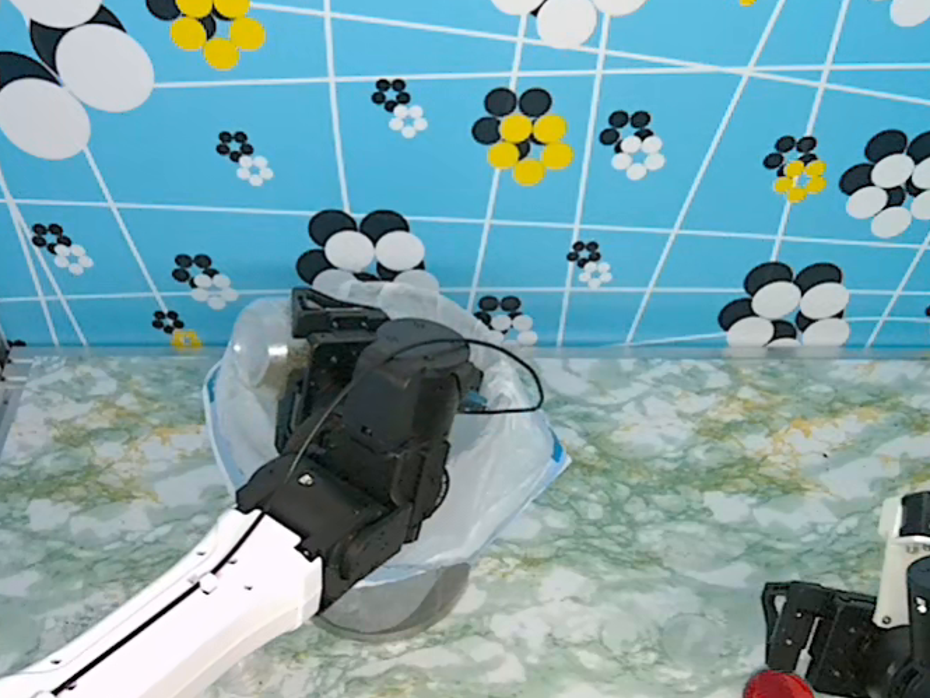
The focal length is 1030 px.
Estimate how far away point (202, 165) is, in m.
1.079
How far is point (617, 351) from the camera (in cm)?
126.6
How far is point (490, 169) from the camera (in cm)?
109.1
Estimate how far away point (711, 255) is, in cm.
116.4
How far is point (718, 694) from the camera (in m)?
0.957
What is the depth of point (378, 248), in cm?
116.1
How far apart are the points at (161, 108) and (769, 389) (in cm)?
73.9
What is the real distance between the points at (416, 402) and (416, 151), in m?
0.553
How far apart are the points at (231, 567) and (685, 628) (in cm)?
59.2
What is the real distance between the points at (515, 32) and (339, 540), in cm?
61.2
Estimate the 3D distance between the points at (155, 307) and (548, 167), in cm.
49.0
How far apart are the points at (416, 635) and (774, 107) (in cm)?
63.2
